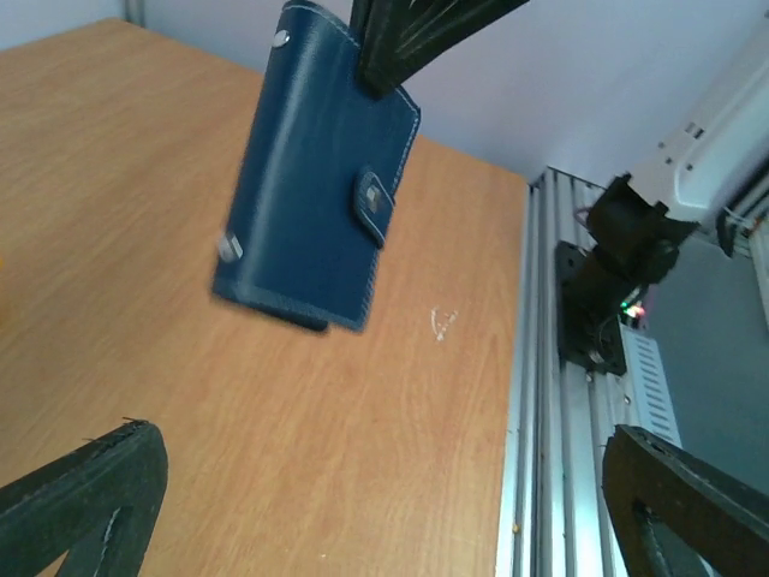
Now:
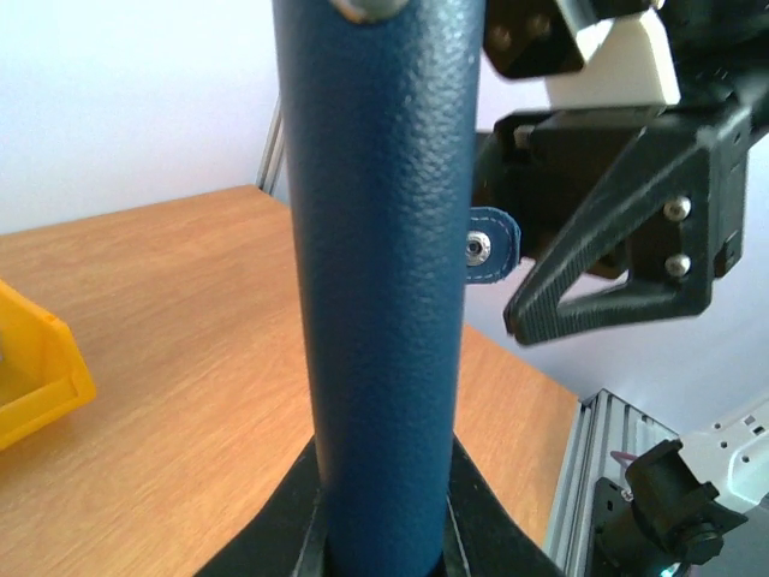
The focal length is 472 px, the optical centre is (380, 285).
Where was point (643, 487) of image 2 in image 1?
[603, 227]
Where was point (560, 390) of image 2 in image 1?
[507, 174]
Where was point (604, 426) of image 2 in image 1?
[554, 198]
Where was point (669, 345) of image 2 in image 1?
[608, 103]
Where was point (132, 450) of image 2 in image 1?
[72, 313]
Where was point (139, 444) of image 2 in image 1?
[78, 306]
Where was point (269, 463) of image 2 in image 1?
hidden
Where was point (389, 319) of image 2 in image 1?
moved
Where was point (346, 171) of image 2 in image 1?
moved
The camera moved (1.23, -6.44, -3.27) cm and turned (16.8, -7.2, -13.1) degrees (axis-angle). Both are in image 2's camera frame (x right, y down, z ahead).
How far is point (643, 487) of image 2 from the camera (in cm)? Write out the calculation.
In image 1: (603, 227)
Lens distortion: small
Without the rotation = (603, 227) rotated by (-16.8, 7.2, 13.1) degrees = (679, 431)
Parallax in y = 431 - 487 = -56 px
Pixels from centre = 431 - 285 = 146 px
Depth = (focal length × move down - pixels from centre × move ahead) / parallax = (472 × (-6.44) - 146 × (-3.27)) / (-56) = (-3039.68 - (-477.42)) / (-56) = -2562.26 / (-56) = 45.8 cm
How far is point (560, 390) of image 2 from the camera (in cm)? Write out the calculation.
In image 1: (507, 174)
Lens distortion: small
Without the rotation = (507, 174) rotated by (-16.8, 7.2, 13.1) degrees = (577, 351)
Parallax in y = 351 - 390 = -39 px
Pixels from centre = 351 - 285 = 66 px
Depth = (focal length × move down - pixels from centre × move ahead) / parallax = (472 × (-6.44) - 66 × (-3.27)) / (-39) = (-3039.68 - (-215.82)) / (-39) = -2823.86 / (-39) = 72.4 cm
